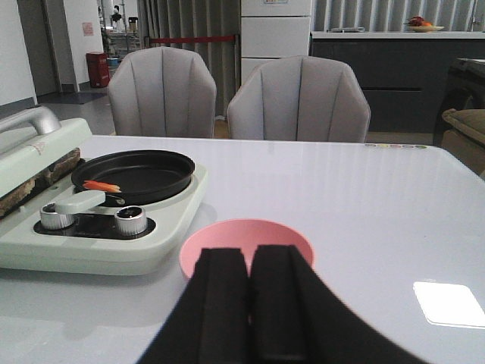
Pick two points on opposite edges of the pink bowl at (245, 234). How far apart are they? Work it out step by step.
True span: about 12.8 cm
Opposite edges: (180, 251), (306, 239)
Apparent span = sqrt((306 - 180)^2 + (251 - 239)^2) = 127 px
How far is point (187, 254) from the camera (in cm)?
37.3
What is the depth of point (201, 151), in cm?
83.2
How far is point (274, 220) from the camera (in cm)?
54.2
